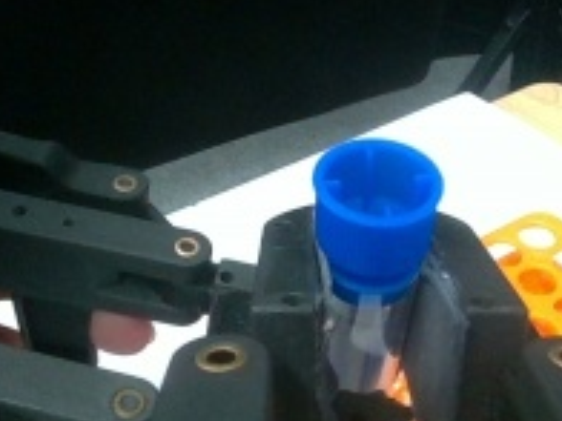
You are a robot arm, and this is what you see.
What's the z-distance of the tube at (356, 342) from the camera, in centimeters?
8.6 centimeters
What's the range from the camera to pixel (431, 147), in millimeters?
465 millimeters
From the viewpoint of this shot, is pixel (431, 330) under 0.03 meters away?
no
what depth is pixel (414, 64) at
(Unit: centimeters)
137.7 centimeters
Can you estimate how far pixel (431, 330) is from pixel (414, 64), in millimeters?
1371 millimeters
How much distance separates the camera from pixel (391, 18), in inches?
50.6 inches
